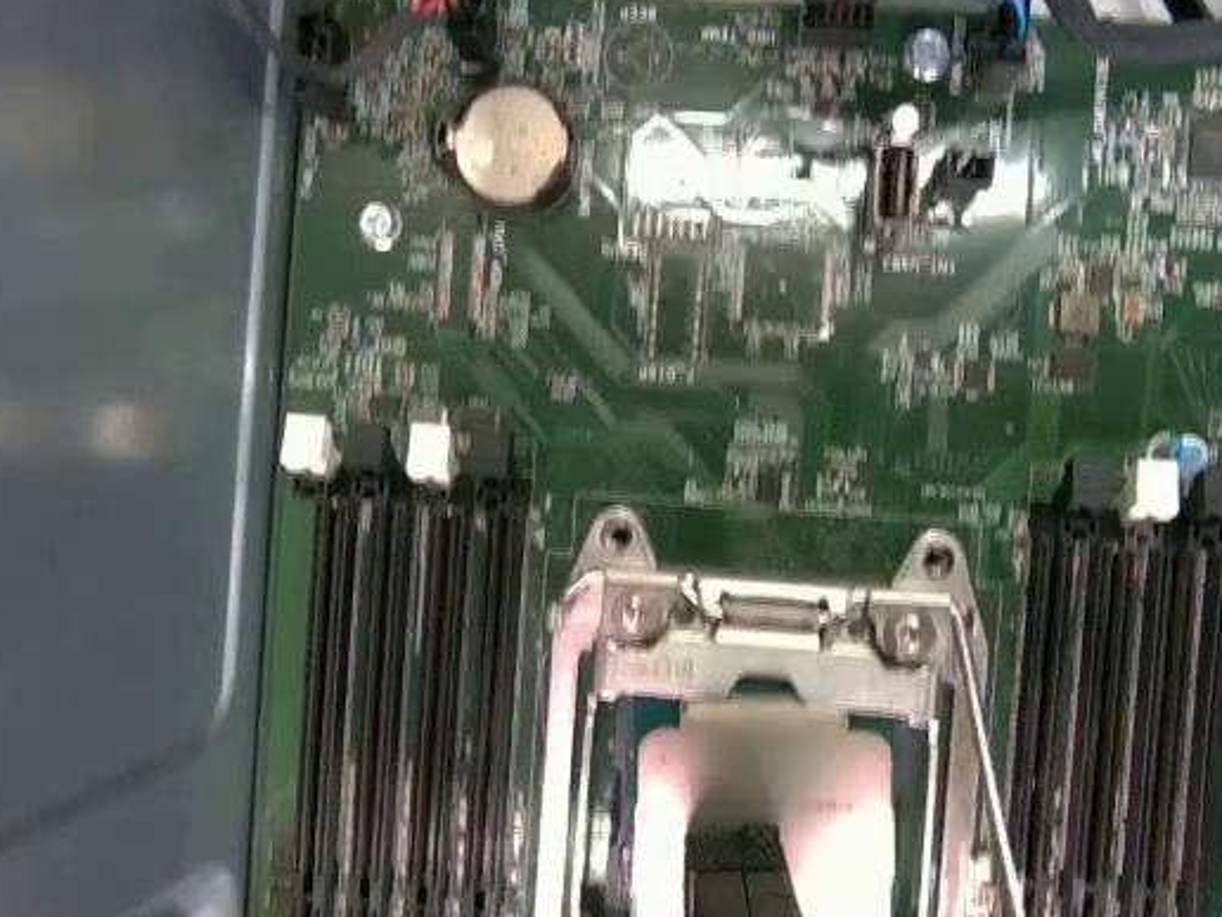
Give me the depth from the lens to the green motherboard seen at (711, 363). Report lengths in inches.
6.5 inches
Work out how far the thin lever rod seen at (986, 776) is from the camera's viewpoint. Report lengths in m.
0.161 meters
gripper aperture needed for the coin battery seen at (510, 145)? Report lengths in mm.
20 millimeters
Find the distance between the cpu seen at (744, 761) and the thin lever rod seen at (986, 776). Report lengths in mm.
42 millimeters
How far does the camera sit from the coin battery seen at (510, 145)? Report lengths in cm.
16.1 centimeters
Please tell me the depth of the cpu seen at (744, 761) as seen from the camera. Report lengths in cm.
15.6 centimeters
